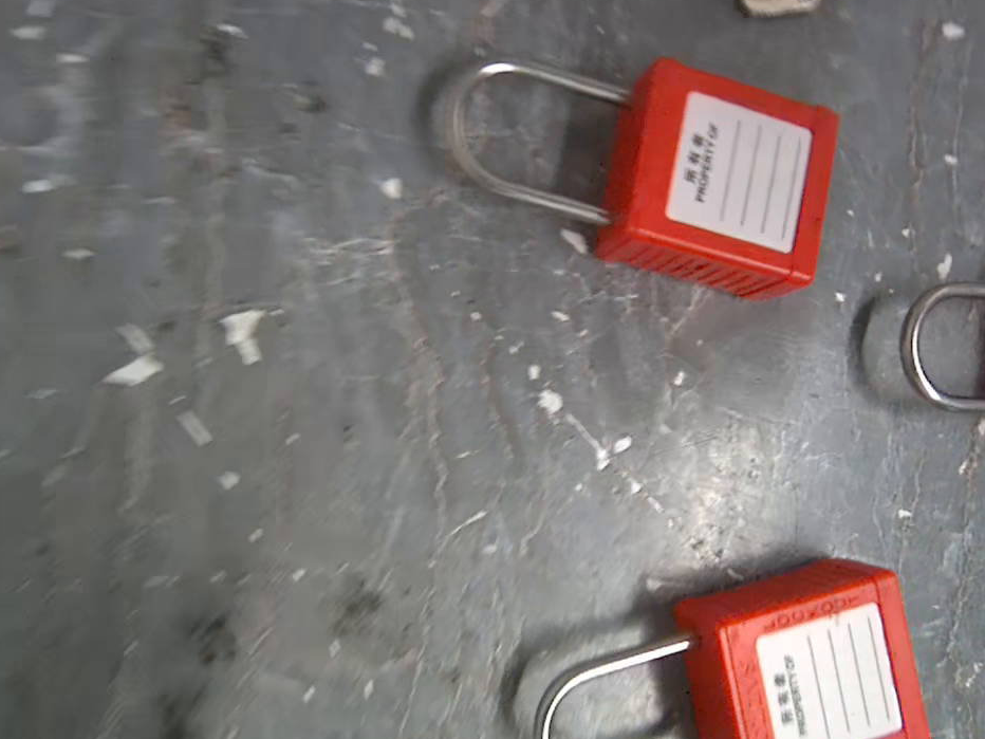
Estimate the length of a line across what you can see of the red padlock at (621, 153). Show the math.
Actual span ~ 8.9 cm
Edge pixels: (447, 105), (825, 211)
Span in pixels = sqrt((825 - 447)**2 + (211 - 105)**2) = 393 px
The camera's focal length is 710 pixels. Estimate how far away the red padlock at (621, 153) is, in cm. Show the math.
Depth = focal length * actual span / span in pixels = 710 * 8.9 / 393 = 16.1 cm
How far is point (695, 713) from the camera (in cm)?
16.8
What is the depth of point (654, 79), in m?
0.15
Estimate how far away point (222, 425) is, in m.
0.16
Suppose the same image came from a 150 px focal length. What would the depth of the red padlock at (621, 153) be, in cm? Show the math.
Depth = focal length * actual span / span in pixels = 150 * 8.9 / 393 = 3.4 cm
